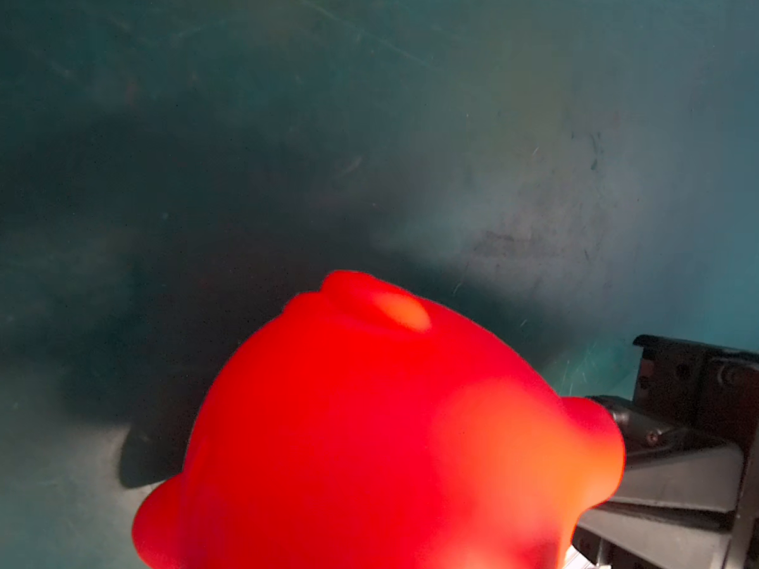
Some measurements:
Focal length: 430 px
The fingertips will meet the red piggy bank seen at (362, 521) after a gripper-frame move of 4 mm to the left, 16 mm up and 3 mm back.
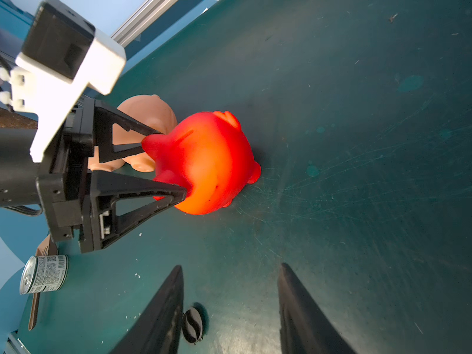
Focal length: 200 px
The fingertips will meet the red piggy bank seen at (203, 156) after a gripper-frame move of 23 mm to the left, 8 mm up and 118 mm forward.
